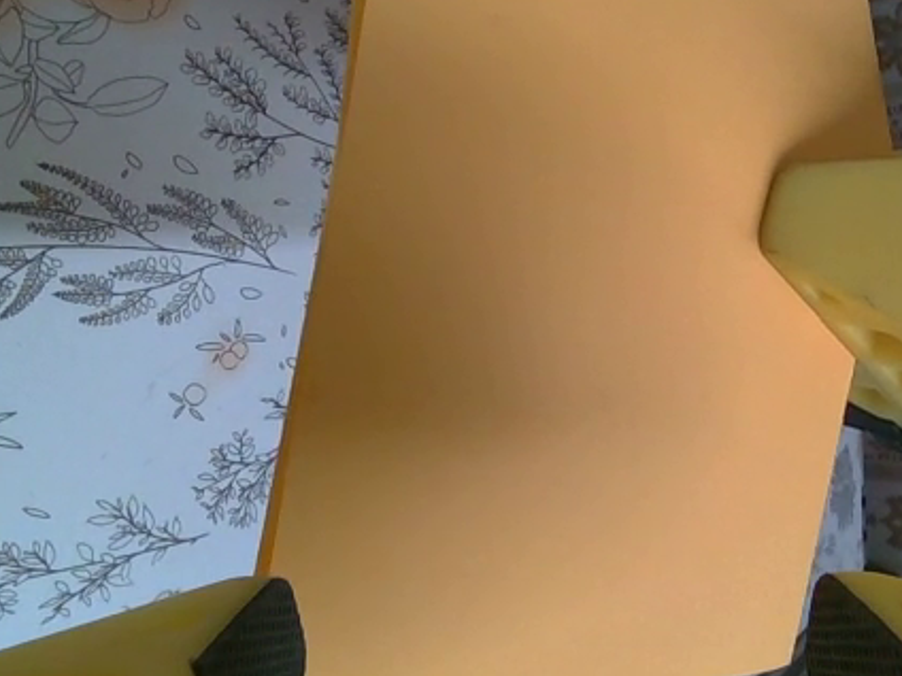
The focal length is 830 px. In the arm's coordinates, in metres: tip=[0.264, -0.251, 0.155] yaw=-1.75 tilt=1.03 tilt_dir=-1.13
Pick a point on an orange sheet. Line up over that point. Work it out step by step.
Orange sheet: pixel (564, 413)
Where the gripper would land: (420, 585)
Gap right in the image ~ 0.018 m
Gap up in the image ~ 0.022 m
Image right, in the arm's axes = (cos(yaw), sin(yaw)) = (cos(-1.75), sin(-1.75)) = (-0.178, -0.984)
Image up, in the arm's axes = (-sin(yaw), cos(yaw)) = (0.984, -0.178)
Move = gap right * image right + gap up * image up = 0.018 * (-0.178, -0.984) + 0.022 * (0.984, -0.178) = (0.018, -0.022) m
Goal = tip + move = (0.264, -0.251) + (0.018, -0.022) = (0.282, -0.273) m
Length of the move = sqrt(0.018**2 + (-0.022)**2) = 0.028 m
Lined up to begin with (within 0.02 m)? 0.028 >= 0.02, so no
